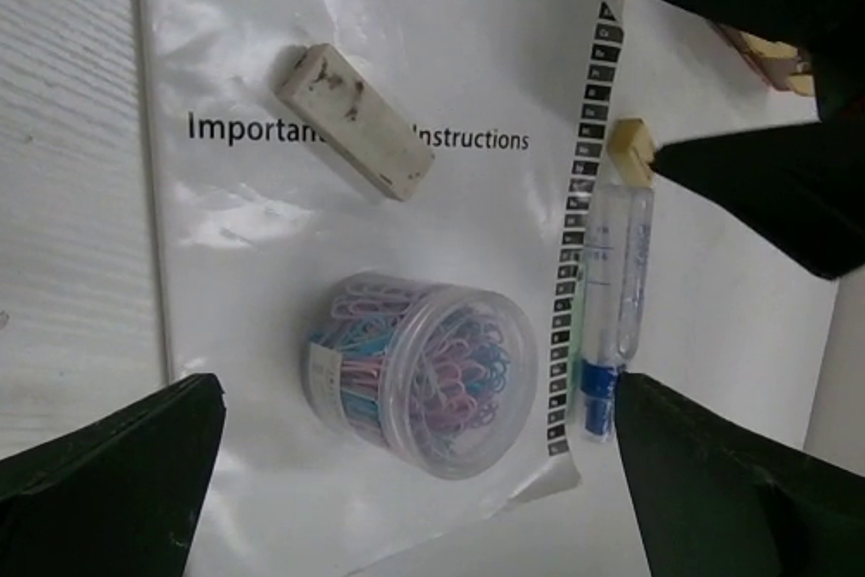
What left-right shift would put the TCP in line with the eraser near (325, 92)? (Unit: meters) 0.029 m left.
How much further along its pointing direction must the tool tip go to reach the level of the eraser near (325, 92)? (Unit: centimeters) About 10.1 cm.
